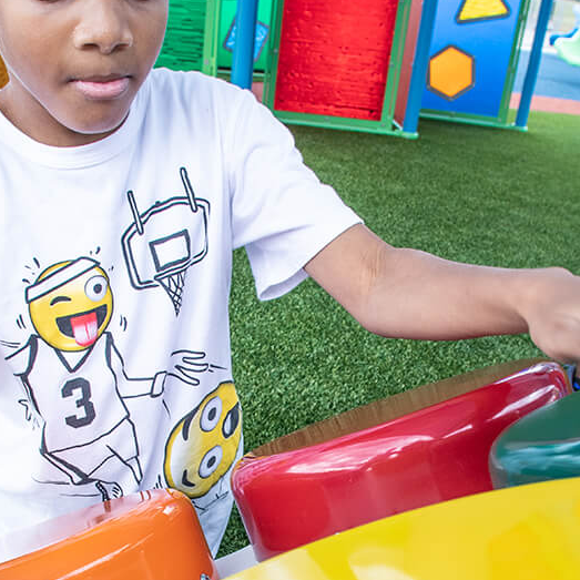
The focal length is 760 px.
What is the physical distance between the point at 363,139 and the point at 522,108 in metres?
1.99

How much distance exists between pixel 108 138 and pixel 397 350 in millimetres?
1448

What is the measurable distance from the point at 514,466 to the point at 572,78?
11787 millimetres

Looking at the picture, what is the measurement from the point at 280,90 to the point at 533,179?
5.35ft

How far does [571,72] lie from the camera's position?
38.5ft

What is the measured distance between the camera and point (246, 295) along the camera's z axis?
2.35m

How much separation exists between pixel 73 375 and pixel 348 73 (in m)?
4.32

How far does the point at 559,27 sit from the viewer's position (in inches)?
743

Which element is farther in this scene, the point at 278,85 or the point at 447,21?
the point at 447,21

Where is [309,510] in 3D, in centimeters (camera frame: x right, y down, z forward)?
(1, 17, 58)

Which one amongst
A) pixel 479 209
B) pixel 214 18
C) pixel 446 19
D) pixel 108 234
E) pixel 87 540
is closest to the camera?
pixel 87 540

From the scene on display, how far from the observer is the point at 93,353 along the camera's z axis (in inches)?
30.6

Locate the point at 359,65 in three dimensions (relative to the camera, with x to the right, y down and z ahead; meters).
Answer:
(0.43, -1.41, 4.79)

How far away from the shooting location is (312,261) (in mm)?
803

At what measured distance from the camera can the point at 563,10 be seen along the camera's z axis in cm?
1982

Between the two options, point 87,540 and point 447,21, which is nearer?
point 87,540

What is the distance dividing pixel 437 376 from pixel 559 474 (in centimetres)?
155

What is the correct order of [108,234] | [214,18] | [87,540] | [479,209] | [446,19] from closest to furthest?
[87,540] → [108,234] → [479,209] → [214,18] → [446,19]

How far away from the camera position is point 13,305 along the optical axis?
73 centimetres

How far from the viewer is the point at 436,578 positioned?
0.34 m

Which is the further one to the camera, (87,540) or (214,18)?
(214,18)

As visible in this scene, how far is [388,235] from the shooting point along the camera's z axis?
2978mm

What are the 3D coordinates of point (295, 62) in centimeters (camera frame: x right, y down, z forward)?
(3, -142, 474)
